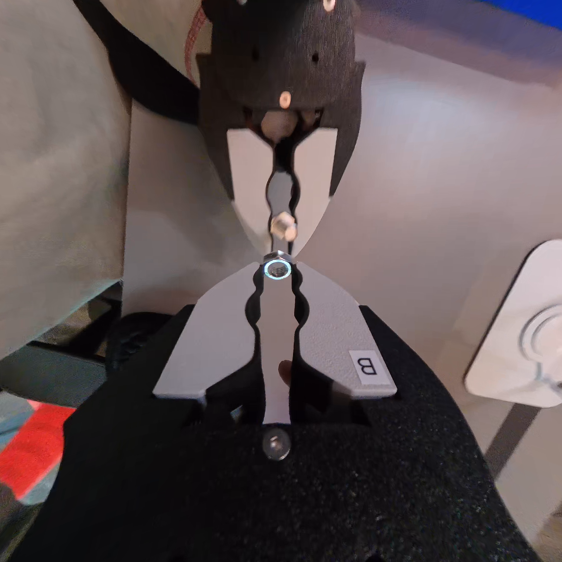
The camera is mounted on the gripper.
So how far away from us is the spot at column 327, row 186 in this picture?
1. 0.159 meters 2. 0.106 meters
1
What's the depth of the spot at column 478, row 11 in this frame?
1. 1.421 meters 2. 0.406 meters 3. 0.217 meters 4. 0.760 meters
3
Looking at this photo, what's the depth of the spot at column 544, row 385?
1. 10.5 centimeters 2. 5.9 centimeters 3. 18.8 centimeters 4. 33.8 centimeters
4
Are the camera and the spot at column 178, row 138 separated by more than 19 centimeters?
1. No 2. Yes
2
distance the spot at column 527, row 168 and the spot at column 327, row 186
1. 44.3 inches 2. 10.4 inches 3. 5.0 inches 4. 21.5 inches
2
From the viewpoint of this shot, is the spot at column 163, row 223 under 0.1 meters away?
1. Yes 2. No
2
